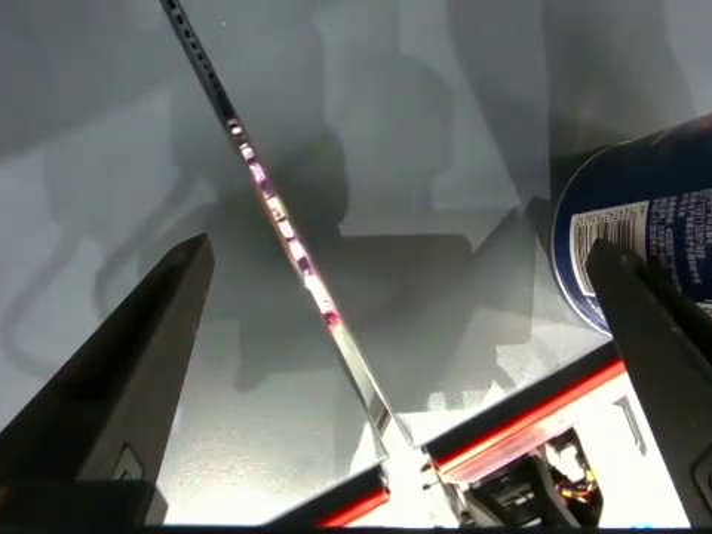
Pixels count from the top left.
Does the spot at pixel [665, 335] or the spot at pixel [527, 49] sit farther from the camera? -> spot at pixel [527, 49]
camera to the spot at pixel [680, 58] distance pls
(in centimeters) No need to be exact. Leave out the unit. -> 16
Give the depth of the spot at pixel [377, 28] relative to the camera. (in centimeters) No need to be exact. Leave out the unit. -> 16
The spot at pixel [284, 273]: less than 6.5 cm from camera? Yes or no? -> no
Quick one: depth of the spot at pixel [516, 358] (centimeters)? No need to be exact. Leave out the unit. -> 16
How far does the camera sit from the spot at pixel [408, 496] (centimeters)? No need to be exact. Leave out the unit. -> 16
